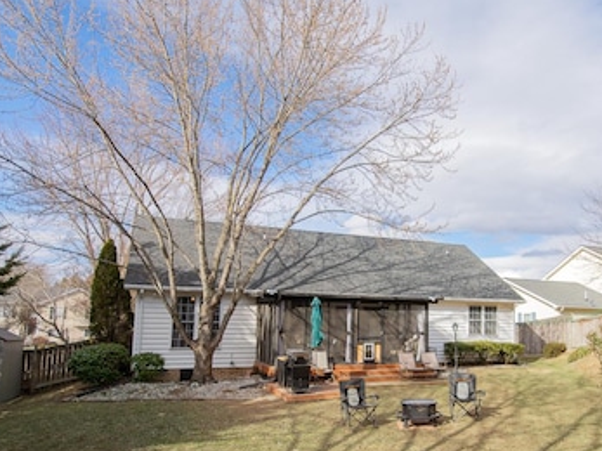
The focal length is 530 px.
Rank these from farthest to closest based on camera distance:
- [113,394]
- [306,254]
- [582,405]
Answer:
[306,254], [113,394], [582,405]

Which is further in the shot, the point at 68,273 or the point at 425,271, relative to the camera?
the point at 68,273

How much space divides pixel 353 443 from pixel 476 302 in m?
14.0

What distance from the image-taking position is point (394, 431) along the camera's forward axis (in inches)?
393

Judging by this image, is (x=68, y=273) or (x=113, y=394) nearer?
(x=113, y=394)

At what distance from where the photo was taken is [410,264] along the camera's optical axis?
74.9 ft

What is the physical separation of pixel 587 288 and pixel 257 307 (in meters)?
29.7

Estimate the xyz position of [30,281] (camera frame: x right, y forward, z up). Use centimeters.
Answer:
(-1963, 4315, -444)

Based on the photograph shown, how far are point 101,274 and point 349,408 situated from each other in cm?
1339

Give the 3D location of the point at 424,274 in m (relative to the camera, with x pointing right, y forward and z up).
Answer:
(5.26, 21.97, -2.12)

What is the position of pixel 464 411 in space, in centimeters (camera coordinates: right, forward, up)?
(373, 1145, -428)

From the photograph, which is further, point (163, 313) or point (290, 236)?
point (290, 236)

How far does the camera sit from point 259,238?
22.4 m

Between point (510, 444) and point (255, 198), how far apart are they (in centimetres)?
1023

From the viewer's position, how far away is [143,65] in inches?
621

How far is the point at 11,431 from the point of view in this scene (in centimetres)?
1110

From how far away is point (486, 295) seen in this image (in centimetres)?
2138

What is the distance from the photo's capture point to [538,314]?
3486 cm

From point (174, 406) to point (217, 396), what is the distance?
1659mm

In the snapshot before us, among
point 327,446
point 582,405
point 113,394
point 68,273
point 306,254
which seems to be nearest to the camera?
point 327,446

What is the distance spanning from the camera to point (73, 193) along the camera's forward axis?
53.1 feet

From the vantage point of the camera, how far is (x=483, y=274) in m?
23.4

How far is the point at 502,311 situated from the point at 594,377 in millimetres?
7101
